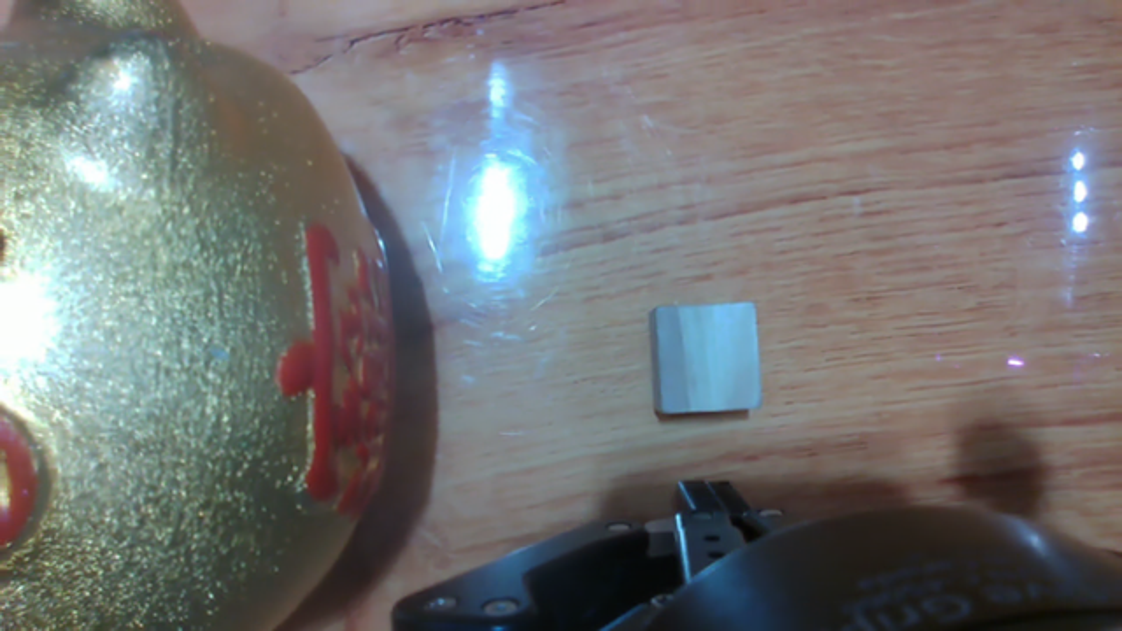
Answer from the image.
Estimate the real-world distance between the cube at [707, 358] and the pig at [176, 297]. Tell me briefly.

About 0.133 metres, straight-line.

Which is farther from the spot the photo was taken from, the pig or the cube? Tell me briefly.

Probably the cube.

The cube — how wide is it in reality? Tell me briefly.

Looks like 0.029 metres.

